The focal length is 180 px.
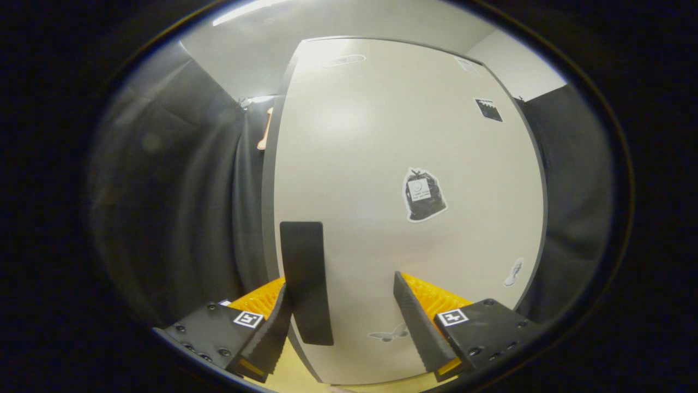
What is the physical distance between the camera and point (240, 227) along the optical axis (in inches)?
25.68

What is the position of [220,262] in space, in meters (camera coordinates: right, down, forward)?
(-0.567, 0.287, 0.567)

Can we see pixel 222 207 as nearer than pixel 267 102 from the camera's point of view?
Yes

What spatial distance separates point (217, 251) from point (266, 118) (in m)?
0.812

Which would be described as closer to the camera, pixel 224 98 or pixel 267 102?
pixel 224 98

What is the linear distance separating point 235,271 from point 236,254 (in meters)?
0.091

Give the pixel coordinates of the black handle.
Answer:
(306, 281)

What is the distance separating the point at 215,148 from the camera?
23.39 inches

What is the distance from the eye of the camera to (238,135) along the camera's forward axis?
0.732 m

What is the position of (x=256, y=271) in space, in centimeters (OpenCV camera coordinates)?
(-42.0, 33.5, 63.6)

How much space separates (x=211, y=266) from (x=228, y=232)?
196 millimetres

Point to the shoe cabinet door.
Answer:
(403, 180)

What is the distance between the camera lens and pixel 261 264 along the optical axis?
25.26 inches

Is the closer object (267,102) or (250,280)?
(250,280)

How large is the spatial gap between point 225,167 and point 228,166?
1.8cm

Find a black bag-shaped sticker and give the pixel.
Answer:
[424,195]

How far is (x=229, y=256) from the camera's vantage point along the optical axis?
0.610m

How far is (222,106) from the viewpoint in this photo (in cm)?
58.0

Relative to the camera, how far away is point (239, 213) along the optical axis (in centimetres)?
66.2

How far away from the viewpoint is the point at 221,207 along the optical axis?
628mm
